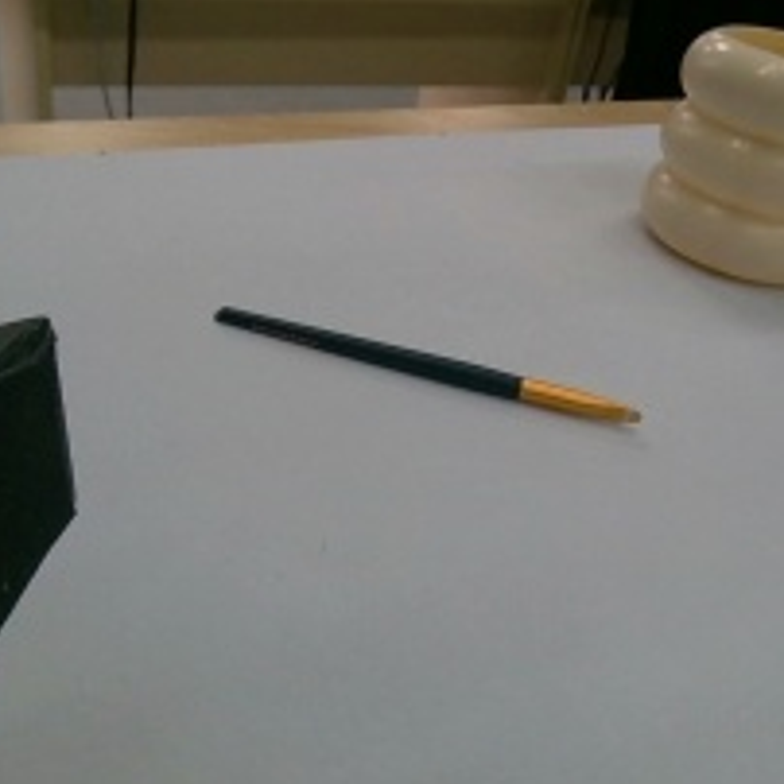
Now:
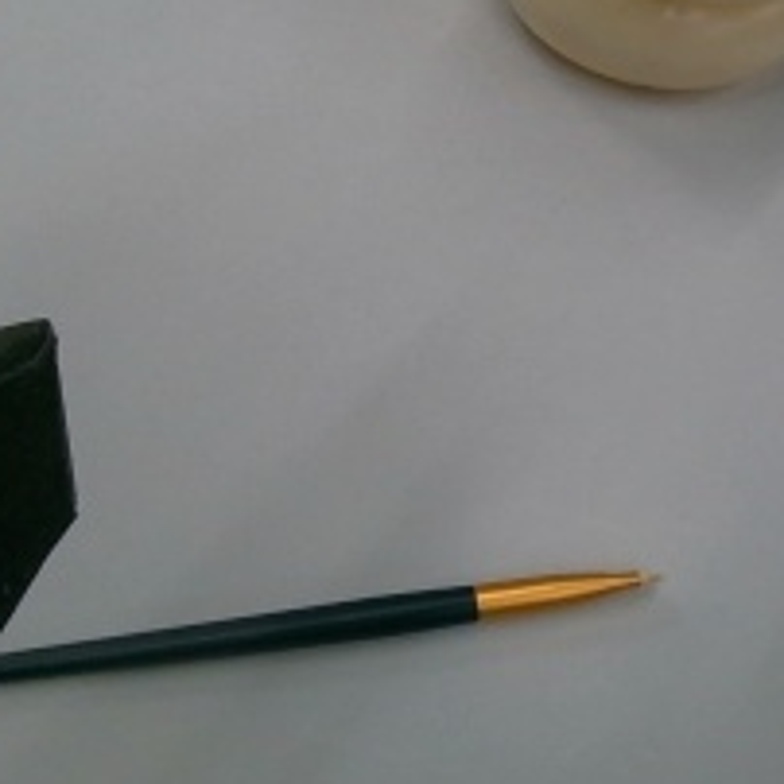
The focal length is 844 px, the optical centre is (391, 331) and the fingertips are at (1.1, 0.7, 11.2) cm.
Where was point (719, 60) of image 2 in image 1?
[767, 256]
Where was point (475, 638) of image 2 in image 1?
[513, 413]
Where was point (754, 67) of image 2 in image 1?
out of view
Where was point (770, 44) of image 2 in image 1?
out of view
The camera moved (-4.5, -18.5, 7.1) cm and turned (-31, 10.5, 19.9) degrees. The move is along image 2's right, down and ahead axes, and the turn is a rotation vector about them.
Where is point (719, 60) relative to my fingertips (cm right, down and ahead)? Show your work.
Same point in image 1: (767, 256)
Lens distortion: small
Corrected for the turn = (767, 256) rotated by (31, -10.5, -19.9) degrees = (521, -387)
Disparity in y = -387 - 60 = -447 px
Pixels from centre = -387 - 331 = -718 px
Depth = (focal length * move down - pixels from centre * move ahead) / disparity = (844 * (-18.5) - (-718) * 7.1) / (-447) = (-15614 - (-5097.8)) / (-447) = -10516.2 / (-447) = 23.5 cm
Right of the camera = (x - centre x) * depth / focal length = (719 - 391) * 23.5 / 844 = 9.1 cm
Down from the camera = (y - centre y) * depth / focal length = (60 - 331) * 23.5 / 844 = -7.5 cm
From the fingertips = (right, down, depth) - fingertips = (9.1, -7.5, 23.5) - (1.1, 0.7, 11.2) = (8.0, -8.2, 12.3) cm
Between the fingers? no
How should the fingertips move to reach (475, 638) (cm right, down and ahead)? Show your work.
Same point in image 1: (513, 413)
Lens distortion: small
Corrected for the turn = (513, 413) rotated by (31, -10.5, -19.9) degrees = (298, -85)
Disparity in y = -85 - 638 = -723 px
Pixels from centre = -85 - 331 = -416 px
Depth = (focal length * move down - pixels from centre * move ahead) / disparity = (844 * (-18.5) - (-416) * 7.1) / (-723) = (-15614 - (-2953.6)) / (-723) = -12660.4 / (-723) = 17.5 cm
Right of the camera = (x - centre x) * depth / focal length = (475 - 391) * 17.5 / 844 = 1.7 cm
Down from the camera = (y - centre y) * depth / focal length = (638 - 331) * 17.5 / 844 = 6.4 cm
From the fingertips = (right, down, depth) - fingertips = (1.7, 6.4, 17.5) - (1.1, 0.7, 11.2) = (0.6, 5.7, 6.3) cm
Between the fingers? no
